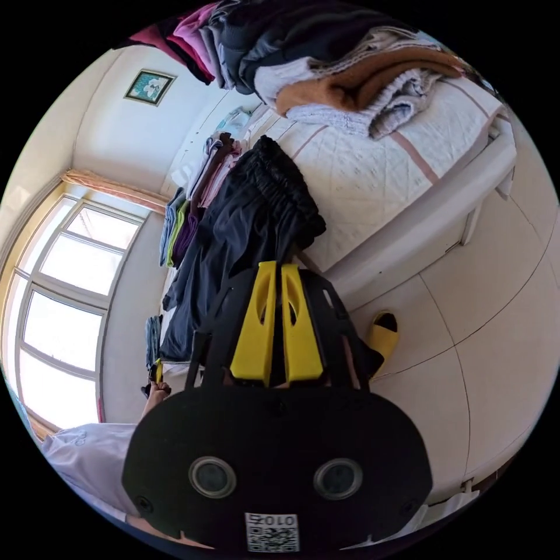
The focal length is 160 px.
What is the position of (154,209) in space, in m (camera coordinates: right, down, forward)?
(-1.862, -1.145, 1.841)

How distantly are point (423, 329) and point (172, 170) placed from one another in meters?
3.153

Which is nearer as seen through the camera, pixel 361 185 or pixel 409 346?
pixel 361 185

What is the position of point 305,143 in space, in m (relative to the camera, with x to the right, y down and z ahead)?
(0.046, -0.253, 0.223)

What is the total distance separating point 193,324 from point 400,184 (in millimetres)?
538

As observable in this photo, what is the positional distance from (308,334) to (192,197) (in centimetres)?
80.3

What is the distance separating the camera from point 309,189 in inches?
8.00

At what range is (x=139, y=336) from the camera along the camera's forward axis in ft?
3.912

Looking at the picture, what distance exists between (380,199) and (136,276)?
7.028ft

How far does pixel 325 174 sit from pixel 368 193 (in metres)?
0.064

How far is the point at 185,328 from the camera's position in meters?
0.478

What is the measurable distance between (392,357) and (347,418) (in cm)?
72.4

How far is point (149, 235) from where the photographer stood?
5.651ft

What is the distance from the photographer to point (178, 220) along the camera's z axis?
71.6 centimetres

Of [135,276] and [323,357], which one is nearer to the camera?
[323,357]

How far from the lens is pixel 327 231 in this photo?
0.204 m

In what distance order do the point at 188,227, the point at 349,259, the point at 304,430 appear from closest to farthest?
the point at 304,430, the point at 349,259, the point at 188,227

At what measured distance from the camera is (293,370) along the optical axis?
0.061m

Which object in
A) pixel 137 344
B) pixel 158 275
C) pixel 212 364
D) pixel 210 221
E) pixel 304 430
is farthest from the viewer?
pixel 158 275

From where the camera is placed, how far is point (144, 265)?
1535 millimetres

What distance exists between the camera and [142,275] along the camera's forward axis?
147.4 centimetres

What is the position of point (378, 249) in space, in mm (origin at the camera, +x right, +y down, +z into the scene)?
(142, -52, 207)

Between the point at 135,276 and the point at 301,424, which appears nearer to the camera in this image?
the point at 301,424
